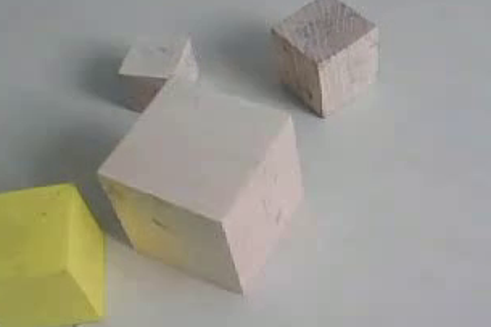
What's the small wood cube near (327, 45)'s width (inches)? A rough figure will do. 3 inches.
Depth check: which is nearer the camera, the yellow cube near (34, 240) or the small wood cube near (327, 45)? The yellow cube.
